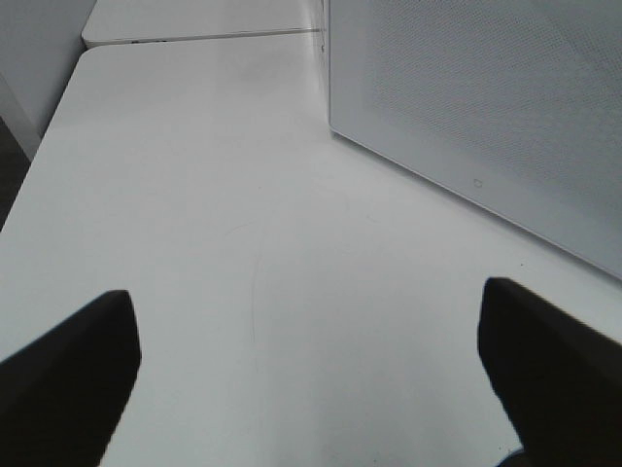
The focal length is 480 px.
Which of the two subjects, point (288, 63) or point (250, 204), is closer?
point (250, 204)

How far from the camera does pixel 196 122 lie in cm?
58.4

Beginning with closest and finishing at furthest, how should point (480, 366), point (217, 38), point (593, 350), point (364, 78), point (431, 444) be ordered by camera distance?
point (593, 350)
point (431, 444)
point (480, 366)
point (364, 78)
point (217, 38)

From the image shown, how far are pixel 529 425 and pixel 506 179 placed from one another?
0.316 meters

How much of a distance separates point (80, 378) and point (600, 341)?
0.321 ft

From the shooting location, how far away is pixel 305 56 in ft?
2.184

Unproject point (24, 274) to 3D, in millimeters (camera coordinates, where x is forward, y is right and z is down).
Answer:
(447, -262, 58)

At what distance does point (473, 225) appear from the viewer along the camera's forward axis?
457 millimetres

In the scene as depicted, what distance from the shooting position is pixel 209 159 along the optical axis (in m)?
0.539

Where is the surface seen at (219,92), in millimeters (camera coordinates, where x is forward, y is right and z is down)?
(620, -116, -154)

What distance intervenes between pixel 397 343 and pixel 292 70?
1.328 ft

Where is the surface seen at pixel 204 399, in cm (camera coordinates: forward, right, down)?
(36.2, -7.8, 14.0)

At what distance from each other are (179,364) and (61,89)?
465 millimetres

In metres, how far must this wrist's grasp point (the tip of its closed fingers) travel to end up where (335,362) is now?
0.269

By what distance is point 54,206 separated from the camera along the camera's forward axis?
50.2cm

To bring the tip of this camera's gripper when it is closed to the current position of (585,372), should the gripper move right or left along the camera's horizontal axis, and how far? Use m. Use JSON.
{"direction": "right", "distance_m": 0.046}

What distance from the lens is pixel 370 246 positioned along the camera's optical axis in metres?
0.447

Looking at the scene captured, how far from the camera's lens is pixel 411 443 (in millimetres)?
335

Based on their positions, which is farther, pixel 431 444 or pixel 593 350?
pixel 431 444

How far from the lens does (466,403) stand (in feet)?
1.150

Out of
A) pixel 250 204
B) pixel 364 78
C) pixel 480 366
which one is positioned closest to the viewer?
pixel 480 366

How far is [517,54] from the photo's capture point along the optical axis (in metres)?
0.302

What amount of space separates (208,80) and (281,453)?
474mm

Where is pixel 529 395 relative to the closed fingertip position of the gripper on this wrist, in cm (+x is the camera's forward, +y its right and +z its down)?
(-2.1, 4.6, 0.6)

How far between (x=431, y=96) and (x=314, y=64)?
30.4 cm

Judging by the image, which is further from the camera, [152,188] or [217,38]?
[217,38]

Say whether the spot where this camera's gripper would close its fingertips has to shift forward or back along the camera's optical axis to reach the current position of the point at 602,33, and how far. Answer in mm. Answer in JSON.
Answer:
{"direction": "forward", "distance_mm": 142}
